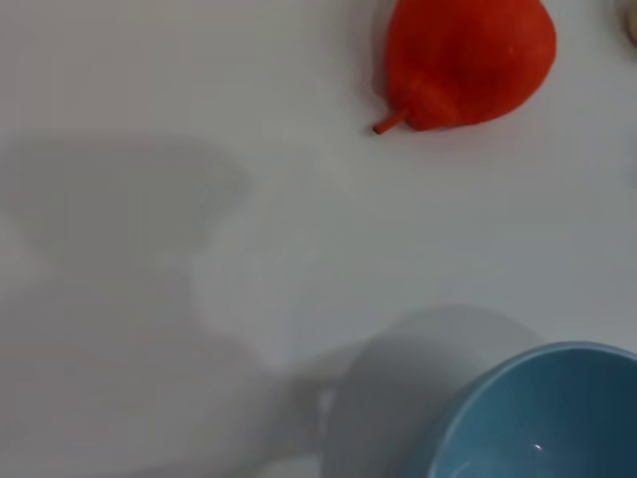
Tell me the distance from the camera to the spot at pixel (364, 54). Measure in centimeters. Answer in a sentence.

The camera's distance to the spot at pixel (364, 54) comes out to 32.5 centimetres.

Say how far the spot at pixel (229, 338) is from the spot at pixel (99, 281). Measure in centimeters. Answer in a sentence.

A string stretched from the spot at pixel (229, 338) to the spot at pixel (99, 281) would measure 5.9 centimetres.

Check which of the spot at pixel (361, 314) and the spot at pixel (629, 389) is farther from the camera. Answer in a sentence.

Checking the spot at pixel (361, 314) against the spot at pixel (629, 389), the farther from the camera turns out to be the spot at pixel (361, 314).

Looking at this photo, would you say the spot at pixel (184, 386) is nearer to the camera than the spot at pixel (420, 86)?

Yes

